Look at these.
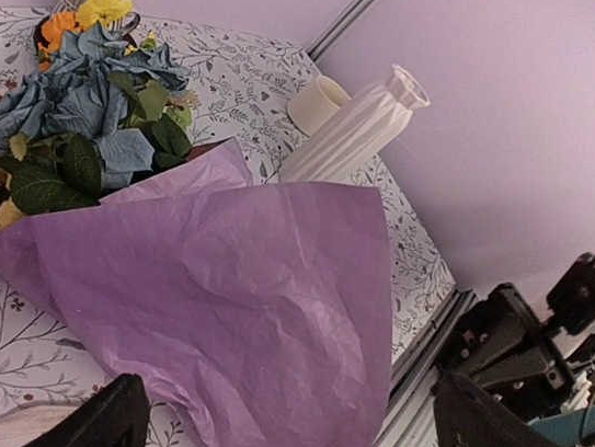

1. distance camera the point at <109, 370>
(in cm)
23.9
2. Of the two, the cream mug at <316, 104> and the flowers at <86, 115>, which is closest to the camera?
flowers
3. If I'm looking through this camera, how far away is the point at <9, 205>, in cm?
22.4
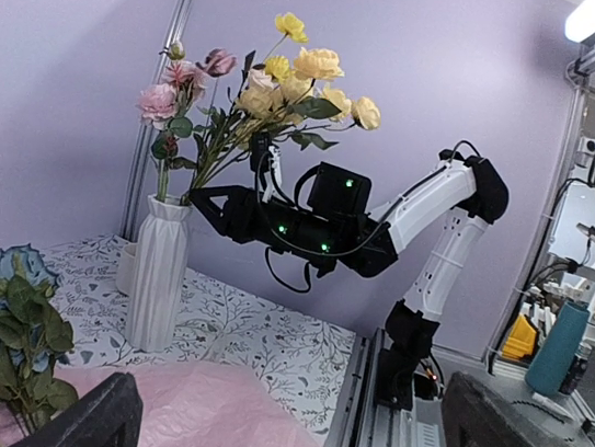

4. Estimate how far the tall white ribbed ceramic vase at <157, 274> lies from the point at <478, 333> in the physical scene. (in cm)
71.8
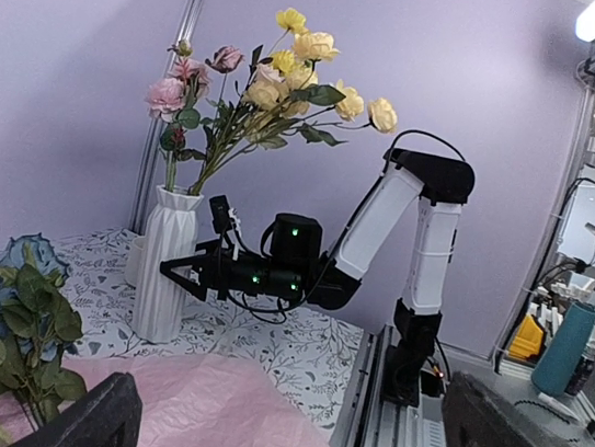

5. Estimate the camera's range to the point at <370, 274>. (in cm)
84.9
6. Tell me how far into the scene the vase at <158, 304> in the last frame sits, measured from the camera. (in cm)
52.2
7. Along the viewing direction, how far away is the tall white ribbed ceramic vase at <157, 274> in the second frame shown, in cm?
50.4
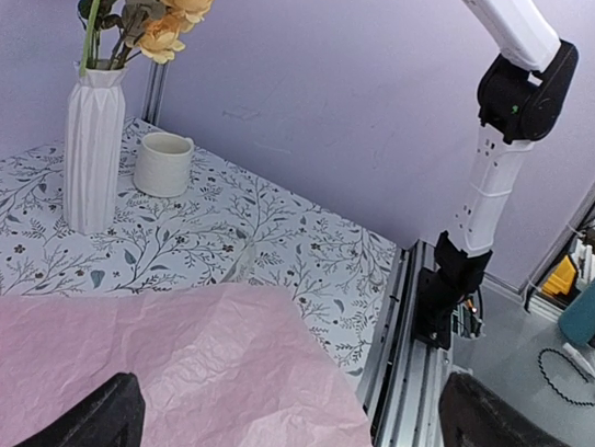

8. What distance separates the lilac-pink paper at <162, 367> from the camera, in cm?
36.0
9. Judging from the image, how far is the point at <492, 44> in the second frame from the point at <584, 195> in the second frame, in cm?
40.5
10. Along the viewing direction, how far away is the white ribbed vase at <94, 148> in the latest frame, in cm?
41.1
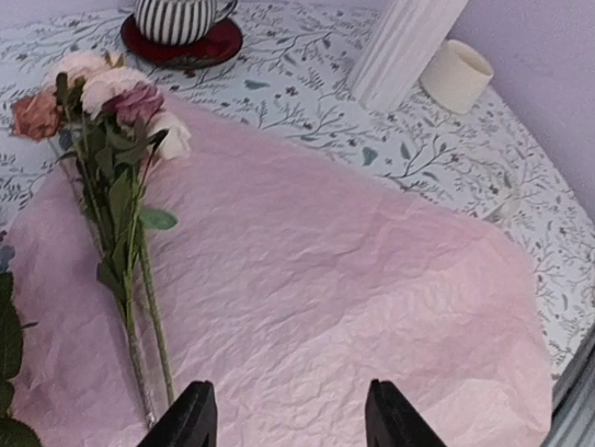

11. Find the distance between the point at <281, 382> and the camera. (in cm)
26.4
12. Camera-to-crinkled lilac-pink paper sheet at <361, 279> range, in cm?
33.0
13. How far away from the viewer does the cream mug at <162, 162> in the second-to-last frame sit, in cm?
57.8
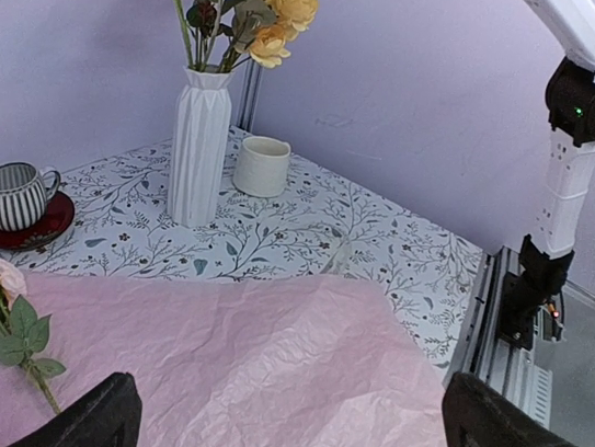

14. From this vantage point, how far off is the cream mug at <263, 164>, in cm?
64.7
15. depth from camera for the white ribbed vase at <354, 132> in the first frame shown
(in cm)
46.6
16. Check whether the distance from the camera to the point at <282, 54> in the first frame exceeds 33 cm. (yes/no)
Yes.
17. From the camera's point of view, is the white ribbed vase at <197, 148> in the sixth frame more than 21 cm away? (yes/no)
Yes.
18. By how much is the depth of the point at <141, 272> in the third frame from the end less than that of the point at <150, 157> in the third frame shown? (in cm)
49.9
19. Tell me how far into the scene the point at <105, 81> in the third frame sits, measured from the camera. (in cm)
72.6
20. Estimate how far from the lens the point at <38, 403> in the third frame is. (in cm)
30.3
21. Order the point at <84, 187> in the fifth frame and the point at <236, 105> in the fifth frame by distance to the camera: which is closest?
point at <84, 187> in the fifth frame
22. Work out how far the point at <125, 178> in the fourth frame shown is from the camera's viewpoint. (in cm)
62.8
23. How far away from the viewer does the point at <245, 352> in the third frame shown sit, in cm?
60.0
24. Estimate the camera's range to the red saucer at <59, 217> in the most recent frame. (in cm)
48.4
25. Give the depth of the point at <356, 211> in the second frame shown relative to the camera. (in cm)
46.7
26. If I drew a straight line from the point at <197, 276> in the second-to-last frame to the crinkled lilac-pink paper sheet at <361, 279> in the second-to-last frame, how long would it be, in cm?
14.3
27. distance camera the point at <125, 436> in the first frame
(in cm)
8.0
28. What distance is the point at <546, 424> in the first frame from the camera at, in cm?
67.6
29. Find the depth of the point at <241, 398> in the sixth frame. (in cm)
34.9
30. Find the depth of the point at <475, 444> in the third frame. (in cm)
7.9
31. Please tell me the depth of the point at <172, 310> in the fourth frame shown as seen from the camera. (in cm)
42.4
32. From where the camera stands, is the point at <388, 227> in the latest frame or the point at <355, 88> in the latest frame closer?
point at <388, 227> in the latest frame
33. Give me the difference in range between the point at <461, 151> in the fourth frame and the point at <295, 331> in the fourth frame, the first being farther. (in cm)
22.4
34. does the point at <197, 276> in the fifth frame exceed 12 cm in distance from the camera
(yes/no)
Yes.
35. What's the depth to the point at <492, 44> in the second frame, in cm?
70.0
